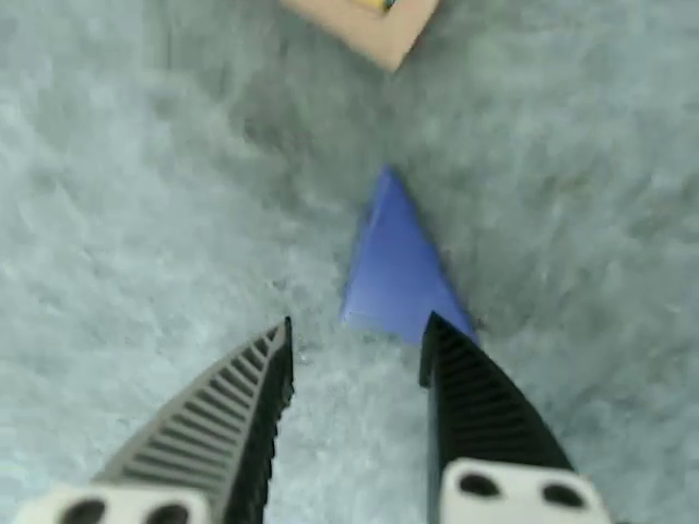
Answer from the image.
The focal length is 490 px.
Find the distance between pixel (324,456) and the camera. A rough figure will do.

0.18 m

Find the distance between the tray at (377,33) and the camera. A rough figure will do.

0.13 m

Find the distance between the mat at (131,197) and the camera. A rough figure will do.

0.15 m

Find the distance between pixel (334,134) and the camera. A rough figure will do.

0.15 m

